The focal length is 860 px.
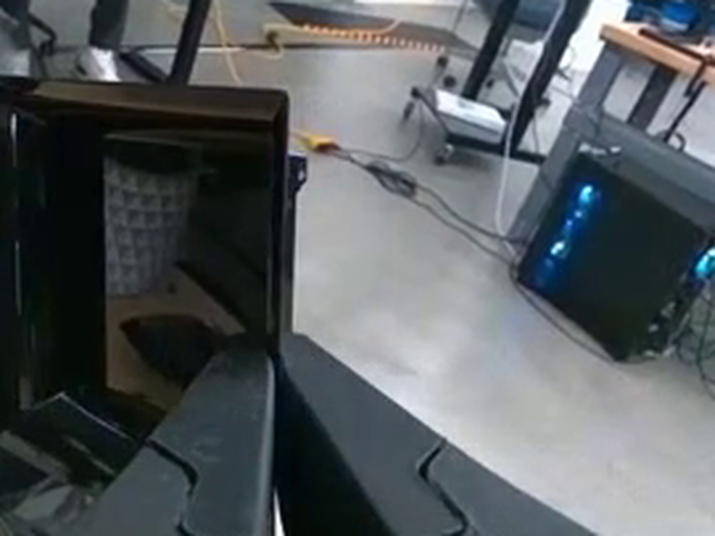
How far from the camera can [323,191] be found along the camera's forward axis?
3.171 metres

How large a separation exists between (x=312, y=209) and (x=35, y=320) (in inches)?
113.70

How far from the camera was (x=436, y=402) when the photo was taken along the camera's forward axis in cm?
231.3

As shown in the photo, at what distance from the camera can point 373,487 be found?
6.9cm

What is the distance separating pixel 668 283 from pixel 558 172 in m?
0.577

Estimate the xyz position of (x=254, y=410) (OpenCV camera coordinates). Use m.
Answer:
(-0.010, 0.013, 0.082)

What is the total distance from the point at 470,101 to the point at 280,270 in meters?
4.021

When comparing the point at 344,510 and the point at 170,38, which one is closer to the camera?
the point at 344,510

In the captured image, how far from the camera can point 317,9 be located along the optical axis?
5132 mm

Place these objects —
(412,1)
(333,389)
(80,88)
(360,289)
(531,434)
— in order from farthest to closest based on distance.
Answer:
(412,1) > (360,289) > (531,434) > (80,88) > (333,389)

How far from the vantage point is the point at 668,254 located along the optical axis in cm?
276.7

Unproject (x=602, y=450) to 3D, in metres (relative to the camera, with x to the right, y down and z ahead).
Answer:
(0.620, 0.471, 2.413)

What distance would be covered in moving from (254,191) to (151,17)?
417.2 cm

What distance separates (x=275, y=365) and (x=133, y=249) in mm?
39

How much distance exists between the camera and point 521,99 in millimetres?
3665

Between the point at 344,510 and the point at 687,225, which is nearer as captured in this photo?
the point at 344,510

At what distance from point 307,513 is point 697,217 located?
111.37 inches

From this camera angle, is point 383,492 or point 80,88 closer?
point 383,492

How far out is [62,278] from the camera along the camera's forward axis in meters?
0.133

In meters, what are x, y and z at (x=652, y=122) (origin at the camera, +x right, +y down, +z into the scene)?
(1.055, -0.536, 3.349)

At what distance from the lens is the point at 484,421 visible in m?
2.325

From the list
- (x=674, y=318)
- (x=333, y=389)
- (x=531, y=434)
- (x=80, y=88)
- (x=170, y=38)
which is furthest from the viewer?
(x=170, y=38)

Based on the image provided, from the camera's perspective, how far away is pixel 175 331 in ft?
0.403
